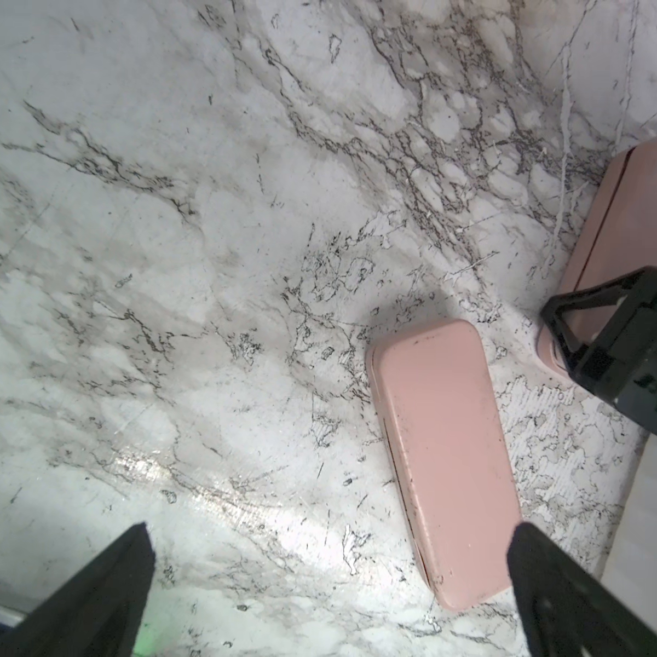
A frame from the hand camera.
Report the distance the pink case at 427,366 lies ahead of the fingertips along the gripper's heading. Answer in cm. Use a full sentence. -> Moving straight along its axis, the tool tip reaches the level of the pink case at 427,366 after 12.0 centimeters.
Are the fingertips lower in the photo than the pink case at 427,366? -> Yes.
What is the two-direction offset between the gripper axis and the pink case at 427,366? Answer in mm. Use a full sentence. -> The sideways and vertical offset from the gripper's axis to the pink case at 427,366 is 61 millimeters to the right and 24 millimeters down.
